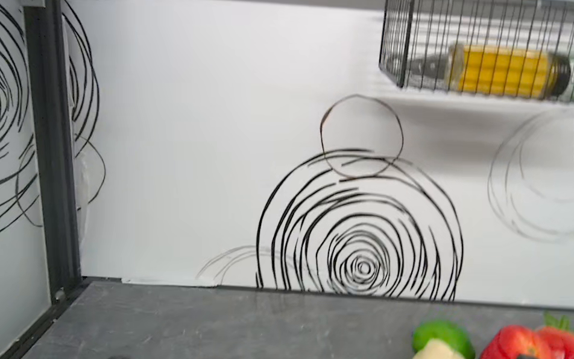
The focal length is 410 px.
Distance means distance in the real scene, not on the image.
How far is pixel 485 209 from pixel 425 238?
99 millimetres

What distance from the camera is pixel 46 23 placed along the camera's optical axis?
523 millimetres

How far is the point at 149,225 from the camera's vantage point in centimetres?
63.8

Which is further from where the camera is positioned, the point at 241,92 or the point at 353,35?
the point at 241,92

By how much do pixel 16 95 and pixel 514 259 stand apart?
71.6 cm

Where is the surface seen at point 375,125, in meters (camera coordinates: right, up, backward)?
(0.131, 0.074, -0.574)

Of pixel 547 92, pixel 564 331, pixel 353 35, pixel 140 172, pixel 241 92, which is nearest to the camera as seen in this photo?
pixel 547 92

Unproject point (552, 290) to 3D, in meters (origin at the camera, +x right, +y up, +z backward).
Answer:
(0.414, -0.160, -0.605)

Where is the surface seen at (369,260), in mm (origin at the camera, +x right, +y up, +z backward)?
(131, -114, -625)

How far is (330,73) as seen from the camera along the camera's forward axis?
1.831 feet

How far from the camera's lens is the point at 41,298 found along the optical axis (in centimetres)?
60.2

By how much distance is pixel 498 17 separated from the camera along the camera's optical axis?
1.567 feet

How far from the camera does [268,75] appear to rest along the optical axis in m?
0.57

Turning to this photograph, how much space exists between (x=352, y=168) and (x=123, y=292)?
353 mm

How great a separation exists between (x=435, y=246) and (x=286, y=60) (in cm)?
34.5

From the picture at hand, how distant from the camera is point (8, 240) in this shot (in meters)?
0.54

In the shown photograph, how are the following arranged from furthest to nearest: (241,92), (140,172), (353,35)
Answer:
(140,172), (241,92), (353,35)

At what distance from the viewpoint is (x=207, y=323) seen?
1.736 feet

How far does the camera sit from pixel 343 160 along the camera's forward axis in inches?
23.33

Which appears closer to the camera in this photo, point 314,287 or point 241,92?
point 241,92

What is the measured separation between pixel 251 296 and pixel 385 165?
0.26 metres

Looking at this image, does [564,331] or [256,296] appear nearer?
[564,331]

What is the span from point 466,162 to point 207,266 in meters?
0.42
